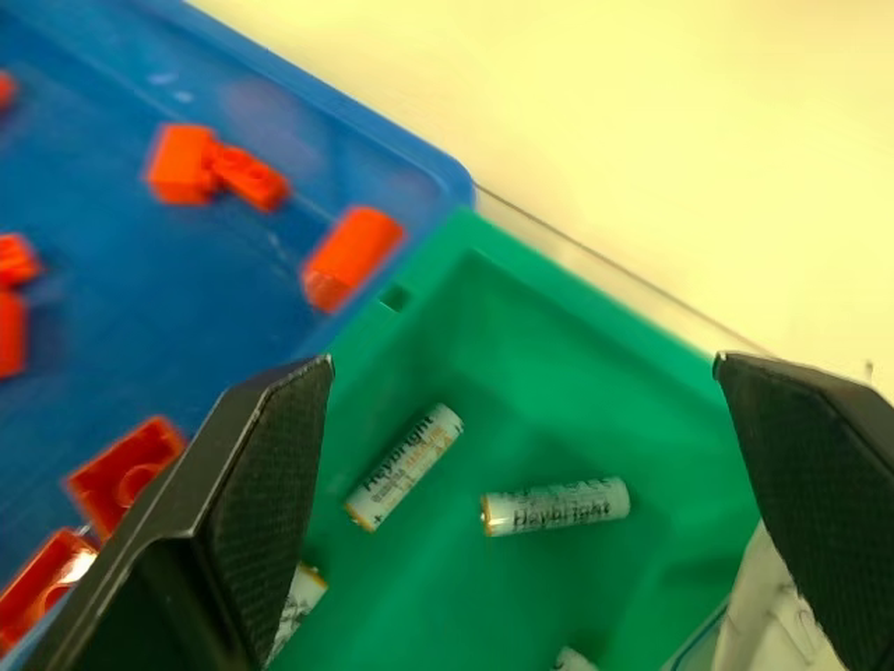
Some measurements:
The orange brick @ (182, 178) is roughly 1.0 inches across.
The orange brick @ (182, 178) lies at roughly 9.2 inches from the camera.
